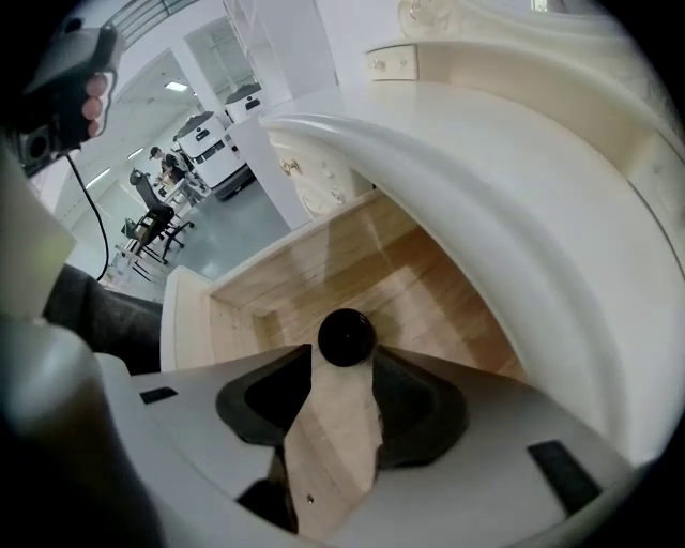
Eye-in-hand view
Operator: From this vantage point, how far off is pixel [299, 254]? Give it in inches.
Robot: 5.0 inches
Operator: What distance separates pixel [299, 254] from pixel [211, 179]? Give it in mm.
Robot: 2362 millimeters
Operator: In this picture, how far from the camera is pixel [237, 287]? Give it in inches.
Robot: 4.7 inches
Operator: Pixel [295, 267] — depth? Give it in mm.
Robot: 134 millimeters
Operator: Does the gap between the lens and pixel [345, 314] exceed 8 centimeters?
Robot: Yep
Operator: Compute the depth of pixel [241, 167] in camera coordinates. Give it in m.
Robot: 1.609 meters
